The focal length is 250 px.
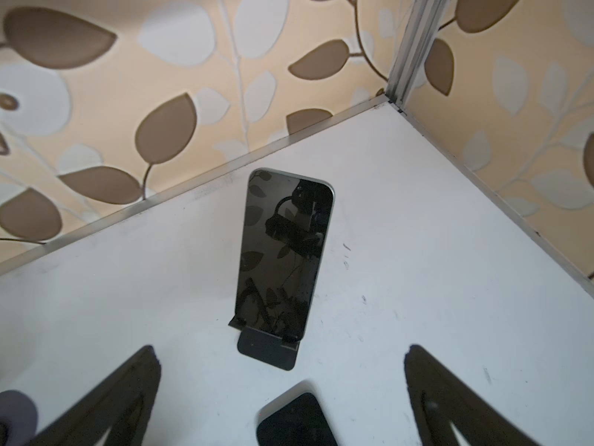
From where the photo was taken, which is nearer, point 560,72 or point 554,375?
point 554,375

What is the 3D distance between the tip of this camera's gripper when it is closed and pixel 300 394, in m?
0.222

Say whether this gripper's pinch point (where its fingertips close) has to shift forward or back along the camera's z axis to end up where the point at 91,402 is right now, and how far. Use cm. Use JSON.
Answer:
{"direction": "back", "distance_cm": 3.2}

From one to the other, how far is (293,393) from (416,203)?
0.292 metres

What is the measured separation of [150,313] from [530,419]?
0.433 m

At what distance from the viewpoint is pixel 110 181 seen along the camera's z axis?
353 mm

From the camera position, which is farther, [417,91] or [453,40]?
[417,91]

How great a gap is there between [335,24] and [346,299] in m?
0.356

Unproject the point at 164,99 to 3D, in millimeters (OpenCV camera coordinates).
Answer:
(-171, -149, 308)

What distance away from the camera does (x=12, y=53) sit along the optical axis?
210mm

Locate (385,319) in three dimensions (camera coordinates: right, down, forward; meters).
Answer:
(0.106, 0.109, 0.313)

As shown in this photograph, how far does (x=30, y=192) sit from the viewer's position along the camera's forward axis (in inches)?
12.06

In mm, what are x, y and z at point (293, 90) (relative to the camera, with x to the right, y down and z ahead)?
(-7, -202, 400)

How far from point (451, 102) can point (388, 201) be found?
22.6 centimetres

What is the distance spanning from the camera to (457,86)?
0.432 m

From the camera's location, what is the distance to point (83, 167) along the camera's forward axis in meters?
0.317

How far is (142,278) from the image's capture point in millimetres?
333

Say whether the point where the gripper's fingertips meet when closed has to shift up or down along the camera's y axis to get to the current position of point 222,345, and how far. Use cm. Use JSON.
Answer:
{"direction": "down", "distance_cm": 8.9}

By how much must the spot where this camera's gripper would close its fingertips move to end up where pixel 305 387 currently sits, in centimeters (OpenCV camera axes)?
(1.6, 12.1, 18.6)

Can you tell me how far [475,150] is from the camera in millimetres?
453

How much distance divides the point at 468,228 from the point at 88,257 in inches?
21.40

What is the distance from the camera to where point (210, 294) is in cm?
32.4

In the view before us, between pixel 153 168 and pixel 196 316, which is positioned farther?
pixel 153 168

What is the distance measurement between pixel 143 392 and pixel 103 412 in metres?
0.018

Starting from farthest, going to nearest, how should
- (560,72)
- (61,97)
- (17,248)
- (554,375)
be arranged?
(17,248) > (560,72) > (554,375) > (61,97)

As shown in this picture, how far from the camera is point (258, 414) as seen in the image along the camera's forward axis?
270 millimetres

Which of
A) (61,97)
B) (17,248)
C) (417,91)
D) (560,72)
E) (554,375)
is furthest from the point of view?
(417,91)
